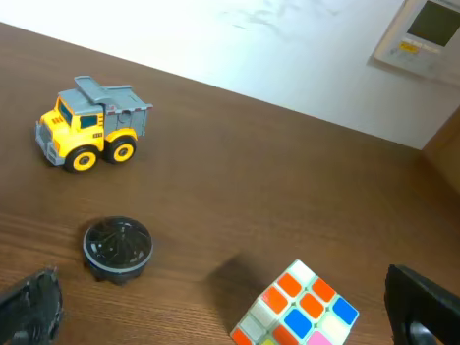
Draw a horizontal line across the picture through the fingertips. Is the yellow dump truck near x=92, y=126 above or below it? above
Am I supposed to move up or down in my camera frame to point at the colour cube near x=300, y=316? down
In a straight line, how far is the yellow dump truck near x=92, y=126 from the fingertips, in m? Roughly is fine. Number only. 0.25
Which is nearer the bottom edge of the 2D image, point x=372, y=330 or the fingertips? point x=372, y=330
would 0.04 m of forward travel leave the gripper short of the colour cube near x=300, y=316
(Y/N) Y
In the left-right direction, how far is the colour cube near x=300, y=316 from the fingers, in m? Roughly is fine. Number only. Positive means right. 0.06
